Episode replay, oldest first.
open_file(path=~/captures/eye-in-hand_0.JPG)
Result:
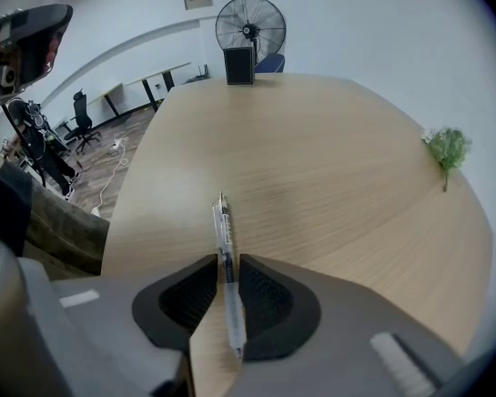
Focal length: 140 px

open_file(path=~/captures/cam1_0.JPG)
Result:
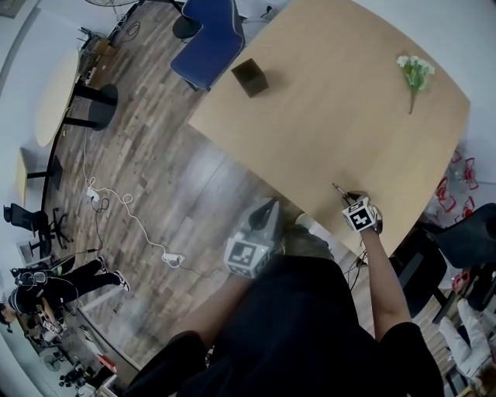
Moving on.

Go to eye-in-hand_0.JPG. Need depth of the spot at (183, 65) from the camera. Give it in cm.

Roughly 112.7 cm from the viewpoint.

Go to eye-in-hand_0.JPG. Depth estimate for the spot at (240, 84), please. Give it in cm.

Maybe 37.9 cm.

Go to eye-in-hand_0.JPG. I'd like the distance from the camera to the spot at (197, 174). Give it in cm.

Looks like 18.2 cm.

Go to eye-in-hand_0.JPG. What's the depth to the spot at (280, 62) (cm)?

62.8 cm, roughly.

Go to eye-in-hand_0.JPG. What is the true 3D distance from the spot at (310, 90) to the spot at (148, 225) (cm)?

Straight line: 56.0 cm.

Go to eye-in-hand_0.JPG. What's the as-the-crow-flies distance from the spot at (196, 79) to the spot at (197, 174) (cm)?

It comes to 291.8 cm.

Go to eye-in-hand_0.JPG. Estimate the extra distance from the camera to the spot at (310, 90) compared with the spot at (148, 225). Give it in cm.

22.8 cm.

